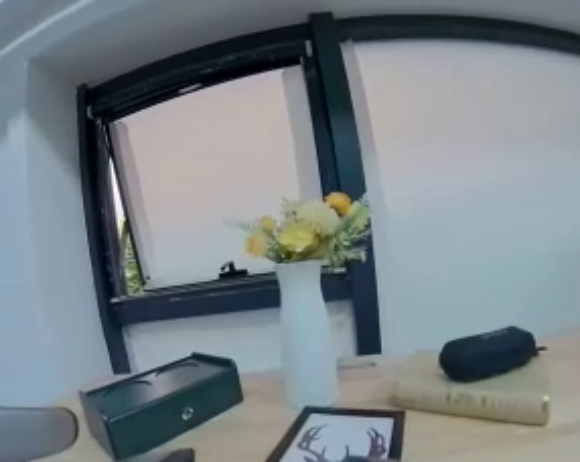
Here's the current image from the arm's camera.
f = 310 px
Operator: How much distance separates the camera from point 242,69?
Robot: 1047 mm.
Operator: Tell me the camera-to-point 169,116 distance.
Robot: 1176 mm.
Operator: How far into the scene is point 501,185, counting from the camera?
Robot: 961 mm.
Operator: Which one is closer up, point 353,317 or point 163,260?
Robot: Point 353,317.
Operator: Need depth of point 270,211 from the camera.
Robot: 1147 mm.
